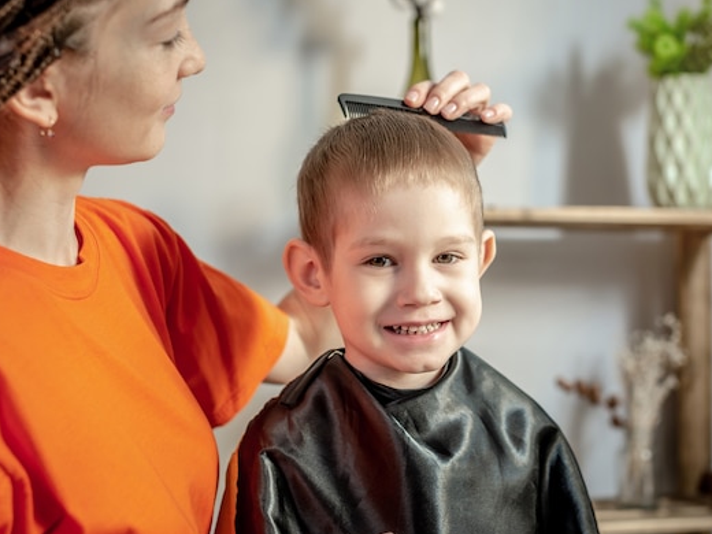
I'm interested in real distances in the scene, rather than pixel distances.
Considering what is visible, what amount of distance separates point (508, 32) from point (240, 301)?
5.06 feet

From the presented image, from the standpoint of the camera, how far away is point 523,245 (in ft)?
9.26

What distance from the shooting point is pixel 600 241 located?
2877 millimetres

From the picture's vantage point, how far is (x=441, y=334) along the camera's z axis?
1.25 metres

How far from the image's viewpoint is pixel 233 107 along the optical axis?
2677 mm

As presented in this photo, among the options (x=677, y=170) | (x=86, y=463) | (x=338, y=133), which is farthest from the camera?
(x=677, y=170)

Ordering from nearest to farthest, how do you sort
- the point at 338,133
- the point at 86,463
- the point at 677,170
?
the point at 86,463 < the point at 338,133 < the point at 677,170

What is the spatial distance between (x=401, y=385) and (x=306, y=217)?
0.25 meters

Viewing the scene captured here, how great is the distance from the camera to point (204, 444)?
4.28 ft

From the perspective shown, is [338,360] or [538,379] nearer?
[338,360]

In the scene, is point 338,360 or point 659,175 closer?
point 338,360

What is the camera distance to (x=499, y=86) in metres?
2.79

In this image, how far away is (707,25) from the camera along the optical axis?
8.62ft

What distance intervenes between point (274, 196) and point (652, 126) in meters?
1.00

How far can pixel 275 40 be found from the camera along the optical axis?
2708 mm

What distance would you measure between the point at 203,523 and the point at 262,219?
4.78 feet

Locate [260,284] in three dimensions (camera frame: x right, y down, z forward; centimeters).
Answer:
(-25, 4, 270)

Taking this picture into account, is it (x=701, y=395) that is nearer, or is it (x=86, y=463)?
(x=86, y=463)

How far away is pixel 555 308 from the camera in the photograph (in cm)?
283

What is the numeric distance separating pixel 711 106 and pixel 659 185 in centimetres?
25

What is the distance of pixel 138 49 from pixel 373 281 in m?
0.38

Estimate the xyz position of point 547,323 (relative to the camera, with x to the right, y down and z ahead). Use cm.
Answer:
(53, 16, 282)

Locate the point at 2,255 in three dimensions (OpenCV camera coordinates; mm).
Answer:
(-391, -13, 1137)
